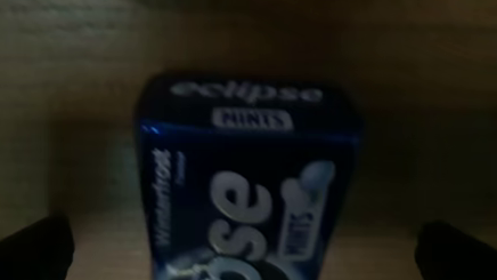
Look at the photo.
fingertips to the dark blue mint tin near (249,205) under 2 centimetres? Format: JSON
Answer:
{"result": false}
